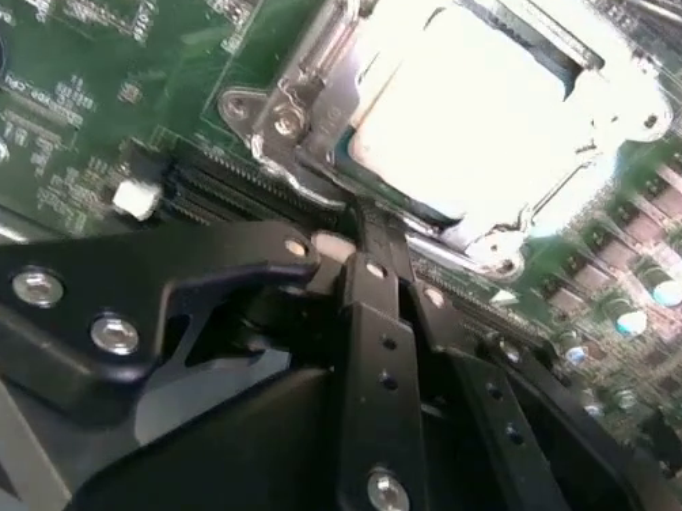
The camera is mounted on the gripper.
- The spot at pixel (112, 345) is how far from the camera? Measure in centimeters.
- 6.8 cm
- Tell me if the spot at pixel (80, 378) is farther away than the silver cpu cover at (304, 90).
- no
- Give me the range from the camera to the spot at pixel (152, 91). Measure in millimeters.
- 138 mm
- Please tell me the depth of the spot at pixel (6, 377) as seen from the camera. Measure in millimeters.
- 66 mm
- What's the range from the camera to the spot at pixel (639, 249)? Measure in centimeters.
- 16.8 cm
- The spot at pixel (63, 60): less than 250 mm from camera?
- yes
